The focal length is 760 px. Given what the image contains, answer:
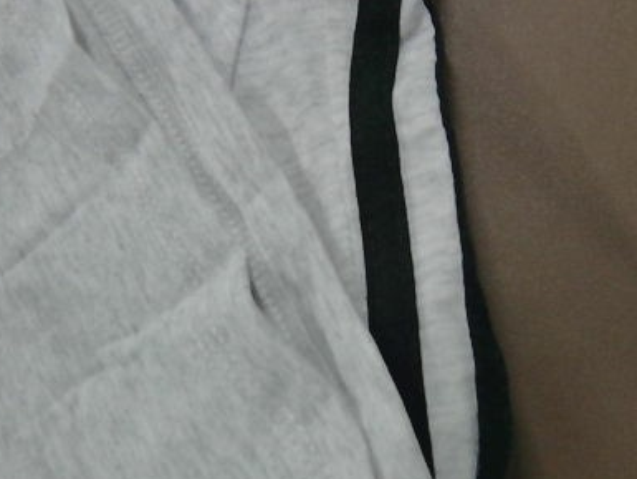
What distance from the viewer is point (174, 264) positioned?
0.20 meters

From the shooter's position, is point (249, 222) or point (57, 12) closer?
point (249, 222)

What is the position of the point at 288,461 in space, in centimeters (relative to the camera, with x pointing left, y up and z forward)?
(0.7, -5.5, 18.5)

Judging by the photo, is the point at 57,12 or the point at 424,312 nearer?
the point at 424,312

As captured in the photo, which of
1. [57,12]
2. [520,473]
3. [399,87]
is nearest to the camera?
[520,473]

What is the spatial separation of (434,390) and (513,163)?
58mm

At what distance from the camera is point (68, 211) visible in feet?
0.70

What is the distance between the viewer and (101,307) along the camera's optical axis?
0.21 metres

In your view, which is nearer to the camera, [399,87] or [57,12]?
[399,87]

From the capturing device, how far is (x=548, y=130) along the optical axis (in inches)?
7.37

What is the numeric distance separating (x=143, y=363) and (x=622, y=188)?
0.13 metres

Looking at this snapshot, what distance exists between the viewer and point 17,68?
22.4cm

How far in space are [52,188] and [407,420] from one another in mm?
117

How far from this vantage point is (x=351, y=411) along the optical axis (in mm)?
184

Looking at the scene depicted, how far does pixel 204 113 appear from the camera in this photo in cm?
20.7

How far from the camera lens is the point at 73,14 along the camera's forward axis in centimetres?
22.3

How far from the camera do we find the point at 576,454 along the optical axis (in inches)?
6.83

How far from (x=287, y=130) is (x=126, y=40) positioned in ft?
0.18

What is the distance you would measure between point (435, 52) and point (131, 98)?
0.08 meters

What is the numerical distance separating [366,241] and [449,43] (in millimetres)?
54

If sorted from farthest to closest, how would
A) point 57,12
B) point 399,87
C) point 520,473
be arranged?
point 57,12 → point 399,87 → point 520,473

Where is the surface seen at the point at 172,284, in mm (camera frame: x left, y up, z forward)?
(38, -12, 202)

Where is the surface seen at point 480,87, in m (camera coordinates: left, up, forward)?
(-0.040, 0.038, 0.193)
